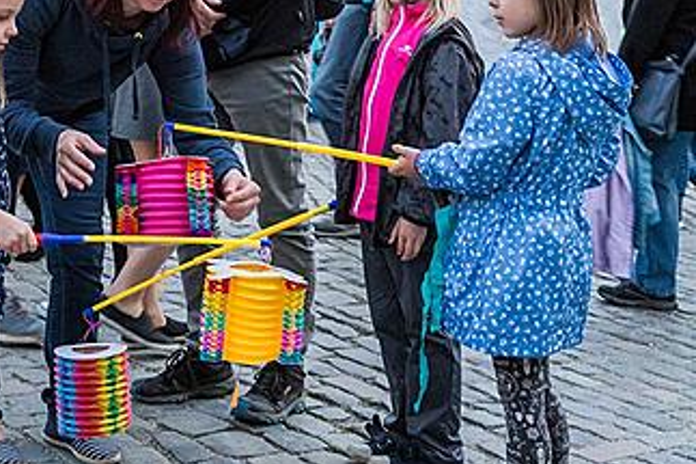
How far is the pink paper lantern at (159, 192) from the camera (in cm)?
388.9
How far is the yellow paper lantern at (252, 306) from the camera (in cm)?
375.4
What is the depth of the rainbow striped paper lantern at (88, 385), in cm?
369.7
